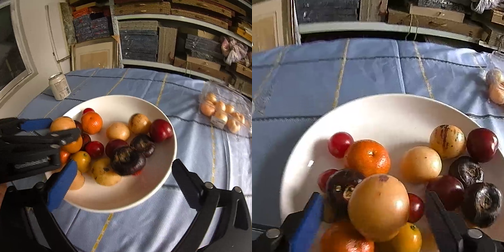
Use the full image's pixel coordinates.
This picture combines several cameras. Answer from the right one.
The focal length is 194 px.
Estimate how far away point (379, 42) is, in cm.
40.8
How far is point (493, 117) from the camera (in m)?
0.291
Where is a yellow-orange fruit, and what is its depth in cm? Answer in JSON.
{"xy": [379, 207], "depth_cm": 10.3}
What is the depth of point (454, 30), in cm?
98.8
